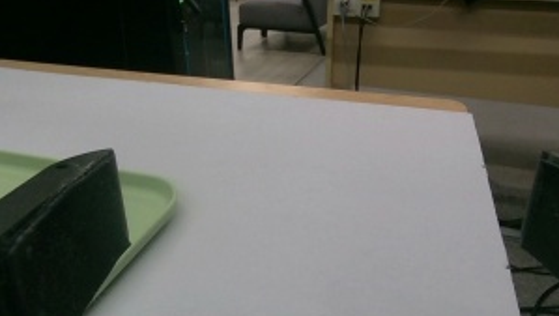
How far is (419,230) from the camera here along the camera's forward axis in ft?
0.811

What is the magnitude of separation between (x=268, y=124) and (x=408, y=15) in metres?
1.028

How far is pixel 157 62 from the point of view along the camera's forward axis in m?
1.391

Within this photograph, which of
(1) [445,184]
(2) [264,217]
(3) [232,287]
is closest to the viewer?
(3) [232,287]

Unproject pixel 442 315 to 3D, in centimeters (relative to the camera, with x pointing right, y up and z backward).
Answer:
(7.9, -7.6, -18.9)

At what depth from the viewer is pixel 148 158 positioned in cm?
35.3

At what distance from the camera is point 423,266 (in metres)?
0.219

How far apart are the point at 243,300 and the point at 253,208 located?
0.083 metres

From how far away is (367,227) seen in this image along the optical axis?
254 mm

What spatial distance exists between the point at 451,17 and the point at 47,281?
136.3 centimetres

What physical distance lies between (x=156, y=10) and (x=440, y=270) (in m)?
1.314

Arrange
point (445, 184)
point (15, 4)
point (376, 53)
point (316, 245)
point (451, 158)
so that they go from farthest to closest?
point (376, 53), point (15, 4), point (451, 158), point (445, 184), point (316, 245)

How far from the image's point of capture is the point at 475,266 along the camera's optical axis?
8.53 inches

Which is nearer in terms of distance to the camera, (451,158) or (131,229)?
(131,229)

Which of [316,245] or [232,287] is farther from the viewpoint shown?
[316,245]

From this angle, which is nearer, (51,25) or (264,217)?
(264,217)

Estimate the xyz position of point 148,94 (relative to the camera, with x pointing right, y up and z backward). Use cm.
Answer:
(-15.8, 7.7, -50.8)

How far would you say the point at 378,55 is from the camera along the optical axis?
1.344m

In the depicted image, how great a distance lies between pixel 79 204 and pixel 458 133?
0.361 metres

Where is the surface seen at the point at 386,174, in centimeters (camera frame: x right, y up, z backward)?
(8.3, -1.3, -31.0)

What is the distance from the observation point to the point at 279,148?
1.184 feet

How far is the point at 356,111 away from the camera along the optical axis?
0.435 metres

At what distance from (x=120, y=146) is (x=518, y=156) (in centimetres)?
179.4
